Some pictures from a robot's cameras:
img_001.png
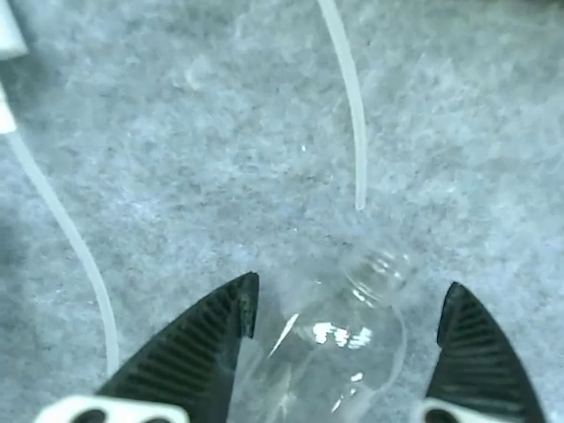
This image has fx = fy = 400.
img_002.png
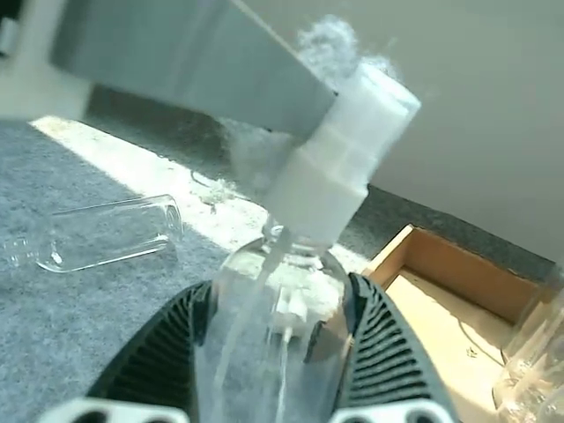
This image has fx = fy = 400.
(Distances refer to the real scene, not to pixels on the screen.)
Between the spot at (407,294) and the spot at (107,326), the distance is 8.6 inches.
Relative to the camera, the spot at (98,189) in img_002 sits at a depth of 14.7 inches.
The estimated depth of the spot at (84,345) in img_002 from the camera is 9.2 inches.
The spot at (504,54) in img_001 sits 4.0 inches from the camera.
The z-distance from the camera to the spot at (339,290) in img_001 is 5.3 inches.
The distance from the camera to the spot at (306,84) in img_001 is 4.2 inches.
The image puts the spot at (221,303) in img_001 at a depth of 4.3 inches.
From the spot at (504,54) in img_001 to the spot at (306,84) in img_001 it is 2.0 inches.
